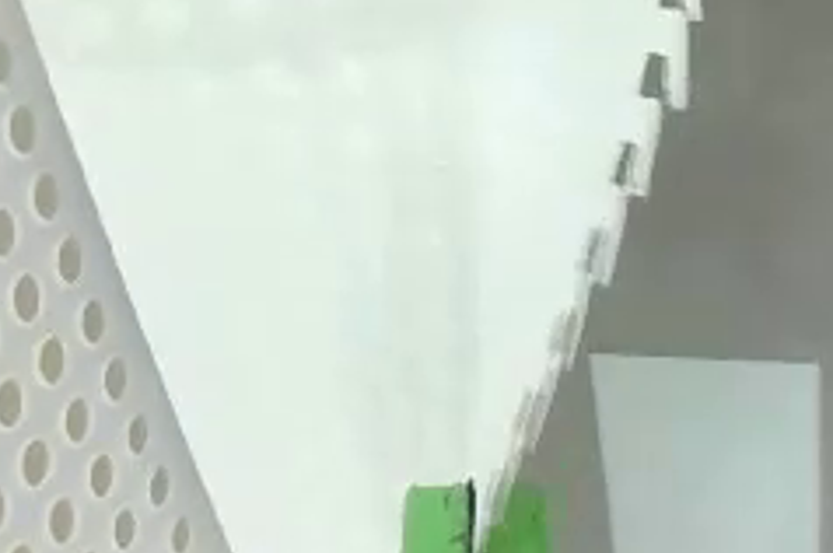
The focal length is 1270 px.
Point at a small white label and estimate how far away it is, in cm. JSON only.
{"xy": [708, 481], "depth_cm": 20.0}
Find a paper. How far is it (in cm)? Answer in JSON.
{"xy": [334, 152], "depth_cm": 19.0}
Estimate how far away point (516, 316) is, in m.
0.195
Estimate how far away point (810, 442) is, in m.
0.191
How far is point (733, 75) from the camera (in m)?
0.167
